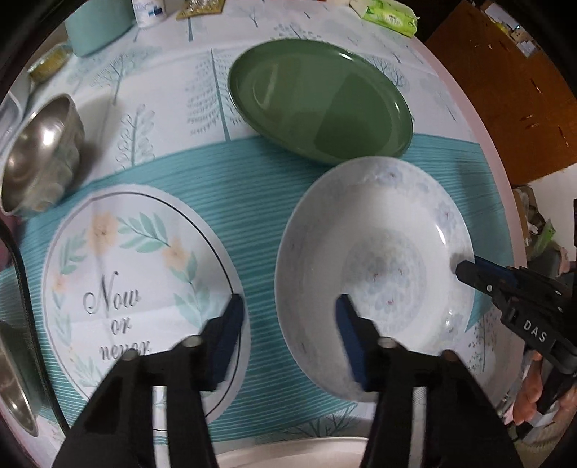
Camera-to-surface at <175, 303> range? Use cm. No need to be exact. Spell it out.
Answer:
thirteen centimetres
I want the one farther from the camera, the white floral deep plate at <375, 252> or the round placemat at <137, 288>.
Answer:
the white floral deep plate
Find the distance between the green plate at <320, 97> and the camera. Use cm. No need to be exact. Spell it out.
Answer:
seventeen centimetres
quick q: the surface at <335, 289> under 9 centimetres from the cam?
Answer:
no
What's the z-distance of the surface at <372, 233> from the camera? Use cm. No need to be exact. Spell it out.
Answer:
fifteen centimetres
The surface at <165, 140> from the round placemat at <137, 288>, distance? Use cm. No need to be exact. Spell it out.
Answer:
eleven centimetres
Checking: how far is the surface at <324, 290> from my camera right now? Use cm. No need to be exact. Spell it out.
Answer:
fourteen centimetres
Depth reading at the surface at <165, 140>? Use cm. No need to be exact. Spell it out.
Answer:
fourteen centimetres
